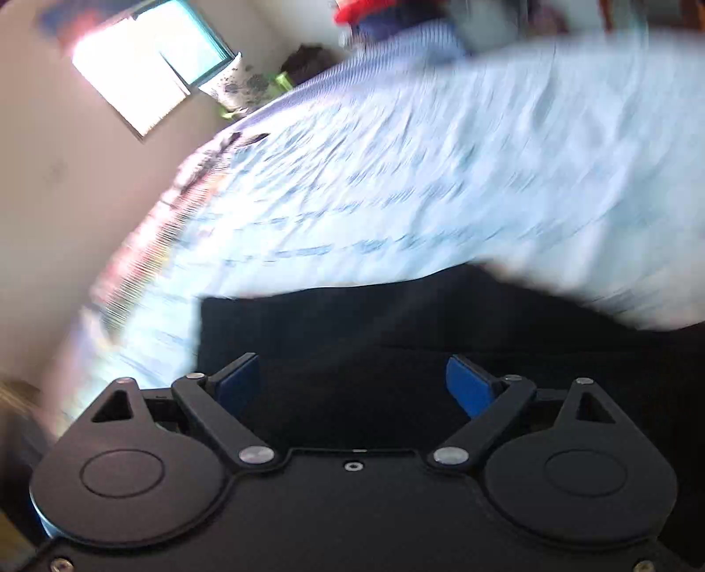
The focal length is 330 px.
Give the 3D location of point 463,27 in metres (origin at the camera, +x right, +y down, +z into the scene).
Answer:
(0.577, -1.410, 1.303)

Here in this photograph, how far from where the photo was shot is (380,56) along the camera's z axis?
0.91 metres

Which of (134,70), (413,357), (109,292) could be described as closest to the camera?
(413,357)

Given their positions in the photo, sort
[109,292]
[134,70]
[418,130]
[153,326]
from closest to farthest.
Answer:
[418,130], [153,326], [109,292], [134,70]

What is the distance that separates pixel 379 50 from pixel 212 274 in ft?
3.16

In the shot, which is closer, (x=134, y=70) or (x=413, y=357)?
(x=413, y=357)

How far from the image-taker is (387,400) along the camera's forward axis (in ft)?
0.64

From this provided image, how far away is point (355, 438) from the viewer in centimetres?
19.3

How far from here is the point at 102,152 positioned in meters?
1.51

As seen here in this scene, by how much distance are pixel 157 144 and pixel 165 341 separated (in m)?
2.02

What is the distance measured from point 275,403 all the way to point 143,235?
4.248 ft

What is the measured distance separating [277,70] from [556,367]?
2.97 metres

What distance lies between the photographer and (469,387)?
4.02 inches

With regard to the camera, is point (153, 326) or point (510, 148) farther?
point (153, 326)

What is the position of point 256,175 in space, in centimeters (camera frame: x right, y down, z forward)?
(-21.9, -23.7, 65.1)

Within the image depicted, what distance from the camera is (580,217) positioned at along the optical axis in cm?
19.6

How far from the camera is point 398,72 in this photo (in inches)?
30.64

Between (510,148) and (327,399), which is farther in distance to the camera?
(510,148)

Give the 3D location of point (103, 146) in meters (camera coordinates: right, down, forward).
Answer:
(-1.662, -0.908, 1.507)

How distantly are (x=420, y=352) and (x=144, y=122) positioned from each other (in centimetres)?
242.7

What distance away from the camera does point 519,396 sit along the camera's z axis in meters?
0.07

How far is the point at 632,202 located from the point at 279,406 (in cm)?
31.8

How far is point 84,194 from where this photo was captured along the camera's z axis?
4.833ft
